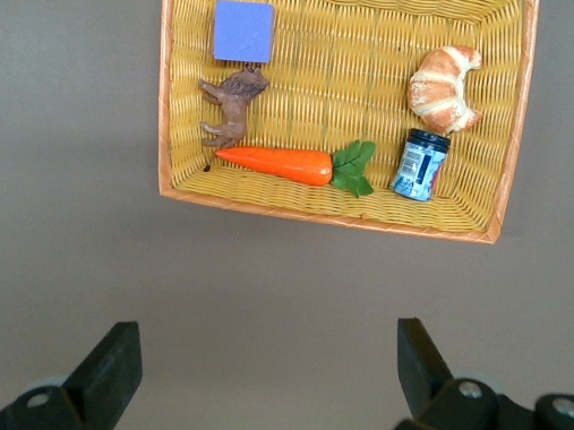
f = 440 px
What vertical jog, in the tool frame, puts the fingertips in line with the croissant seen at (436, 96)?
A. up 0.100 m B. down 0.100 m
A
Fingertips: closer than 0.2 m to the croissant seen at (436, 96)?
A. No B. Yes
A
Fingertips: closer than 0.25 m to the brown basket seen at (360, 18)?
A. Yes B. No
B
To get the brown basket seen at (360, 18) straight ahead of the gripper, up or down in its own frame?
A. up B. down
A
